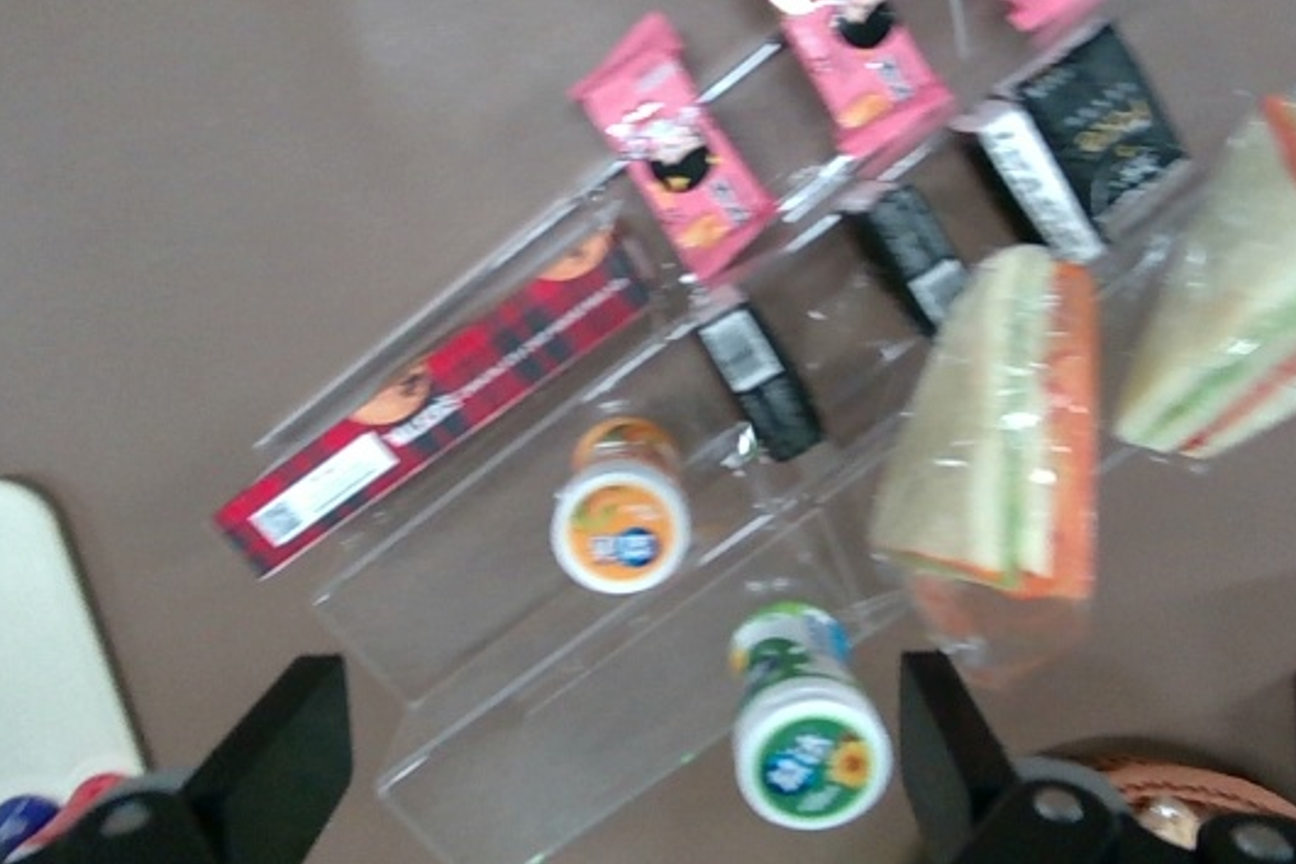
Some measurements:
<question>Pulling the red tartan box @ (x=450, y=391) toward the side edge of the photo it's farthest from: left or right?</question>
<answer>right</answer>
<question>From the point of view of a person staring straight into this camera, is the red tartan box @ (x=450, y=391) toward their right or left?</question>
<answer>right</answer>
